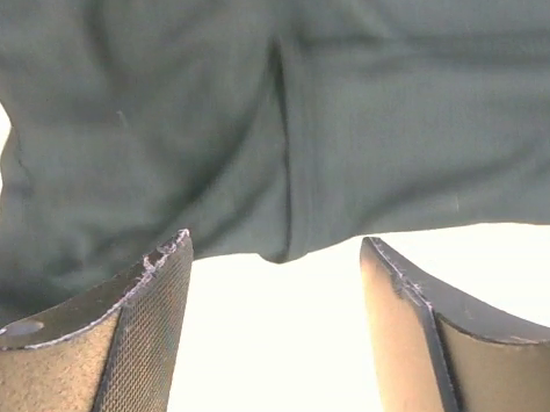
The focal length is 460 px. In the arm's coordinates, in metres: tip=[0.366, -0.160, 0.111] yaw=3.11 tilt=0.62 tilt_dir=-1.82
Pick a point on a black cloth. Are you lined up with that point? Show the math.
Black cloth: at (294, 81)
Spot straight below the gripper: (251, 173)
Offset right in the image: about 0.022 m
Offset up in the image: about 0.048 m
Image right, in the arm's axes = (cos(yaw), sin(yaw)) = (cos(3.11), sin(3.11)) = (-1.000, 0.032)
Image up, in the arm's axes = (-sin(yaw), cos(yaw)) = (-0.032, -1.000)
Move = offset right * image right + offset up * image up = 0.022 * (-1.000, 0.032) + 0.048 * (-0.032, -1.000) = (-0.024, -0.047) m
New position = tip + move = (0.366, -0.160) + (-0.024, -0.047) = (0.342, -0.207) m
Distance to move = sqrt((-0.024)^2 + (-0.047)^2) = 0.053 m
Lined up (within 0.02 m)? 0.053 >= 0.02, so no
